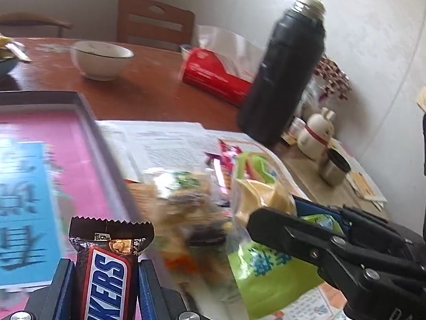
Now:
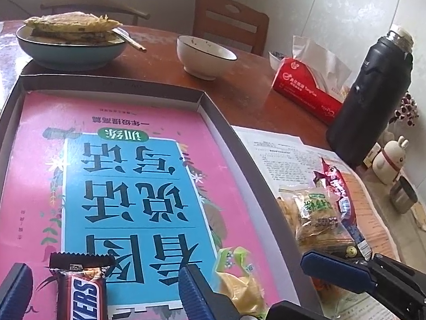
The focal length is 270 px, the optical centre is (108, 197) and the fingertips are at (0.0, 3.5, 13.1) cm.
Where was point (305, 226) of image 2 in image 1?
[163, 206]
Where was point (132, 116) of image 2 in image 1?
[7, 125]
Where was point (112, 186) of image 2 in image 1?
out of view
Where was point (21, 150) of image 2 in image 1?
out of view
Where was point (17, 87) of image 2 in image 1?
out of view
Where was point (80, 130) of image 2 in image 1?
out of view
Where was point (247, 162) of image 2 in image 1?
[105, 153]
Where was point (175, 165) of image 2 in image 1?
[36, 165]
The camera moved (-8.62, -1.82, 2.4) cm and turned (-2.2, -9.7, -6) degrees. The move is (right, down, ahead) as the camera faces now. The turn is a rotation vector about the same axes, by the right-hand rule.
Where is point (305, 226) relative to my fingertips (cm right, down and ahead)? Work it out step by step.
Match in image 1: (163, 206)
Lens distortion: too large to triangulate
Estimated depth ≈ 17.9 cm
Right of the camera ≈ 16.3 cm
Down from the camera ≈ 2.4 cm
From the fingertips = (right, down, depth) - fingertips = (16.3, 2.4, 17.9) - (0.0, 3.5, 13.1) = (16.3, -1.1, 4.8) cm
Is that point where the fingertips would close? no
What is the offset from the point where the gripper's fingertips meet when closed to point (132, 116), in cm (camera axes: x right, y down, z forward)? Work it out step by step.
Match in image 1: (7, 125)
Lens distortion: too large to triangulate
Estimated depth ≈ 28.5 cm
Right of the camera ≈ 2.6 cm
Down from the camera ≈ -8.8 cm
From the fingertips = (right, down, depth) - fingertips = (2.6, -8.8, 28.5) - (0.0, 3.5, 13.1) = (2.6, -12.3, 15.4) cm
Is that point where the fingertips would close? no
